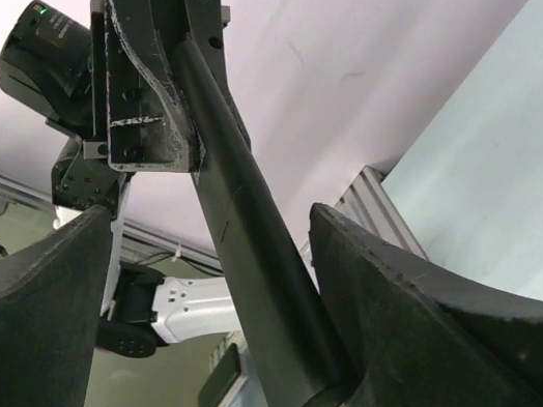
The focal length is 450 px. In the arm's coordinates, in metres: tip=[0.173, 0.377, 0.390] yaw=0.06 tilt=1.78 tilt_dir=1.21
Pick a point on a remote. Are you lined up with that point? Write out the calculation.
Remote: pixel (246, 223)
Where the gripper would land if lowered vertically: (215, 216)
Offset right in the image ≈ 0.012 m
Offset up in the image ≈ -0.018 m
Image right, in the arm's axes = (cos(yaw), sin(yaw)) = (cos(0.06), sin(0.06)) = (0.998, 0.060)
Image up, in the arm's axes = (-sin(yaw), cos(yaw)) = (-0.060, 0.998)
Move = offset right × image right + offset up × image up = 0.012 × (0.998, 0.060) + (-0.018) × (-0.060, 0.998) = (0.013, -0.017) m
Goal = tip + move = (0.173, 0.377) + (0.013, -0.017) = (0.186, 0.360) m
Distance to move = √(0.013² + (-0.017)²) = 0.021 m
Lined up (within 0.02 m)? 0.021 ≥ 0.02, so no
